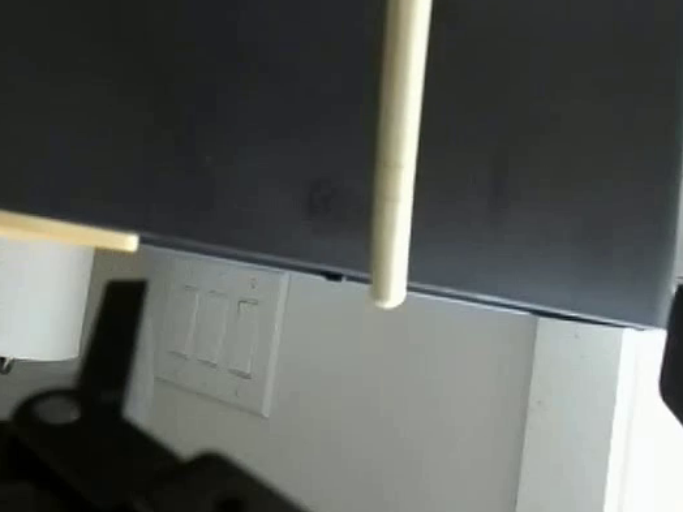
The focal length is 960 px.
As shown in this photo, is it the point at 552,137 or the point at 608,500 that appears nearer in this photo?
the point at 552,137

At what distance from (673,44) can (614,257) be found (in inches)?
2.76

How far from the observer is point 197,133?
7.20 inches

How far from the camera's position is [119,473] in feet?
0.314

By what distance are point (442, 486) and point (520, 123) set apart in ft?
1.587

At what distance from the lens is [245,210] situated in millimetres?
191

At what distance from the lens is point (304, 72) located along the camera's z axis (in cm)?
20.0

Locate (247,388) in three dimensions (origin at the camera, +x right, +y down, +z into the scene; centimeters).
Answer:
(-8.5, 11.8, 85.3)

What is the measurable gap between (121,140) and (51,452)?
81 millimetres

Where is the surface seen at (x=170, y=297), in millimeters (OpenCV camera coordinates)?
(-172, 42, 947)

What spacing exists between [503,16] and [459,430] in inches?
18.90

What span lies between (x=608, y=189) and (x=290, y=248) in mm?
113

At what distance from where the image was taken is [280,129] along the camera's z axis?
7.75 inches

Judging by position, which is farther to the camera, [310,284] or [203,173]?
[310,284]

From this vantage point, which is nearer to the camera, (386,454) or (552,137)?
(552,137)

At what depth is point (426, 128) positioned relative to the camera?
0.225 m

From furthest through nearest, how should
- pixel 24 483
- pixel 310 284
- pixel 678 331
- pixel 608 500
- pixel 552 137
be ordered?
pixel 310 284 → pixel 608 500 → pixel 552 137 → pixel 678 331 → pixel 24 483

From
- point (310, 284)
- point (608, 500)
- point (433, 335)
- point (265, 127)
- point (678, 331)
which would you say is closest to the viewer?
point (678, 331)

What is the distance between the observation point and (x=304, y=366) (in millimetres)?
805

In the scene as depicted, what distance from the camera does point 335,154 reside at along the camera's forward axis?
0.207m

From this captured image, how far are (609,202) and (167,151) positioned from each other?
0.467 feet

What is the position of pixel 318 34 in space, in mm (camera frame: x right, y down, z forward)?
(-5, -48, 203)

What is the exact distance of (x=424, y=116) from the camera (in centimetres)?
22.5
